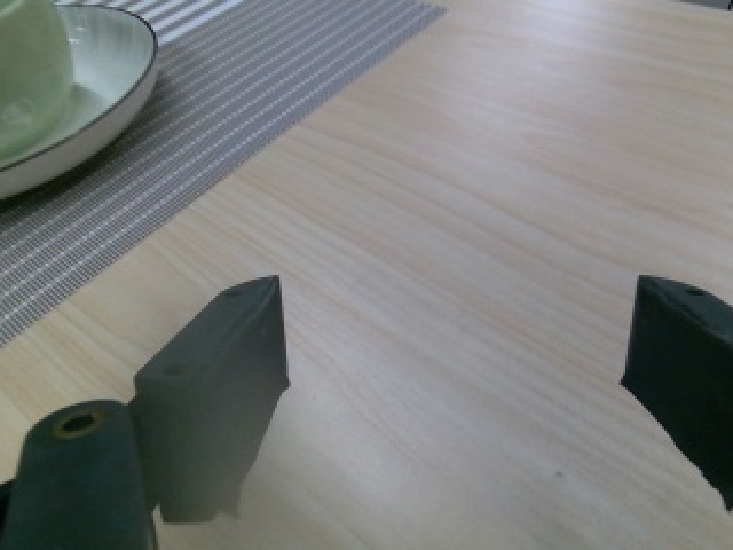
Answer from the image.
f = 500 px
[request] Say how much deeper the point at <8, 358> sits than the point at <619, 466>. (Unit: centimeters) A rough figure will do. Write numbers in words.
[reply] Six centimetres
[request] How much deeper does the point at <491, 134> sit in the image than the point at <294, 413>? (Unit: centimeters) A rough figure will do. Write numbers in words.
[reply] Eight centimetres
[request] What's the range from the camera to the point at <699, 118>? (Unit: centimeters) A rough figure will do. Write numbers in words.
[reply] Twenty-four centimetres
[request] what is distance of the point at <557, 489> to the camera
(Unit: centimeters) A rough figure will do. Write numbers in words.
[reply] Fourteen centimetres
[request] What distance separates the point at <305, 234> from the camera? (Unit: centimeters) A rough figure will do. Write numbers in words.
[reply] Twenty-three centimetres
